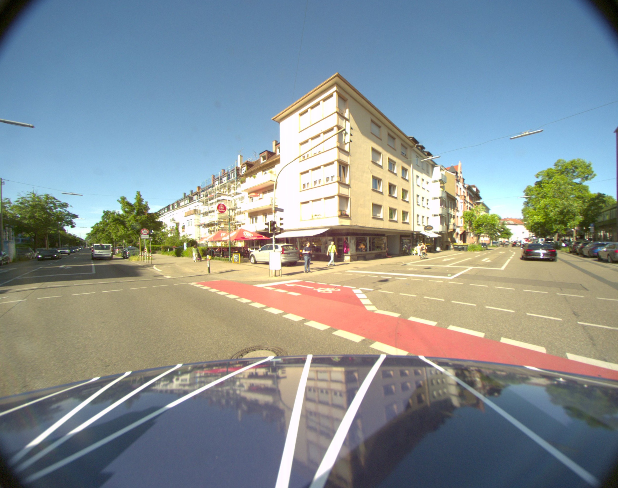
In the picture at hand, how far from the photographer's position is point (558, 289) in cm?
760

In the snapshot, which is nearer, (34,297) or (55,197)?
(34,297)

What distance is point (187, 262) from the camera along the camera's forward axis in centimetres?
2015

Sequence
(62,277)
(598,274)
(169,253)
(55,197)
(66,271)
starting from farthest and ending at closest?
(55,197) → (169,253) → (66,271) → (62,277) → (598,274)

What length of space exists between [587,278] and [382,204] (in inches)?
593

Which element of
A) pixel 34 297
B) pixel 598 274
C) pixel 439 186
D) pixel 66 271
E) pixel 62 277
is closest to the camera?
pixel 34 297

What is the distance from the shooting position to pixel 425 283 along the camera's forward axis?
9056 millimetres

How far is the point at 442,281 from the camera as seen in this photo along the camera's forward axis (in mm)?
9262

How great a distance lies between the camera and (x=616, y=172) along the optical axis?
92.1ft

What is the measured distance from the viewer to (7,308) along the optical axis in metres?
6.00

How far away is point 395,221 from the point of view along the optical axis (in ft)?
82.0

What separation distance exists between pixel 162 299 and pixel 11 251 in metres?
32.2

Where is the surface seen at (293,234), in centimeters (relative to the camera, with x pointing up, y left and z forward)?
(99, 145, 1877)

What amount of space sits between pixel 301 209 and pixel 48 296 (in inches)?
639

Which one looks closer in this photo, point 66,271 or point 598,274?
point 598,274

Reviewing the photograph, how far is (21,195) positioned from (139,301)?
51746 mm

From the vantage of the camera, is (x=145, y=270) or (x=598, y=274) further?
(x=145, y=270)

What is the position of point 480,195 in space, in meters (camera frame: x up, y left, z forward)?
(16.53, -55.58, 70.77)

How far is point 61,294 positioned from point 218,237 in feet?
53.0

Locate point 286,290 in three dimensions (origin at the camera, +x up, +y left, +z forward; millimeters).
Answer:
(-1668, 916, 8302)

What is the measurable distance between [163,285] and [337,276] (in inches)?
325

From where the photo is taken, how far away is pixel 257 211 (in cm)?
2858

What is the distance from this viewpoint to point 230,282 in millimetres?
10386
